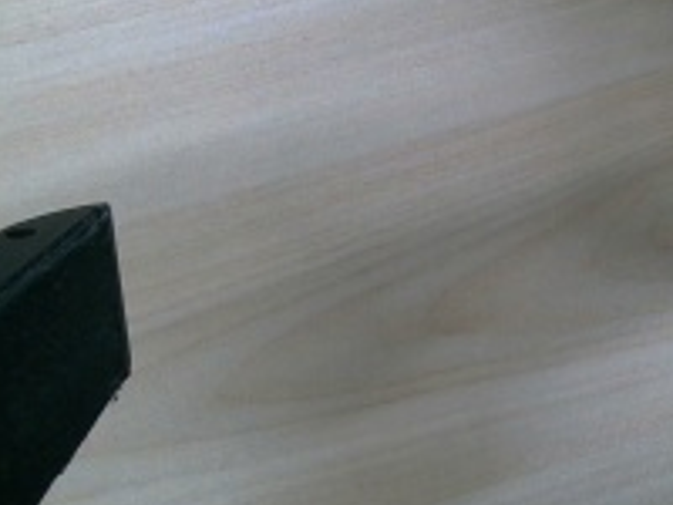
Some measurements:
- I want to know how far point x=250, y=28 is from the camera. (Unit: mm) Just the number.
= 154
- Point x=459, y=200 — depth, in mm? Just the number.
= 151
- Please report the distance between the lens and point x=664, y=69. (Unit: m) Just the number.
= 0.153
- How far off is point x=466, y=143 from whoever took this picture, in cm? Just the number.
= 15.2
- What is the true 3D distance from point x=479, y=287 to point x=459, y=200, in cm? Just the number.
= 1.9
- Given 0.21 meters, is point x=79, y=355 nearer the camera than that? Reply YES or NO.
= YES
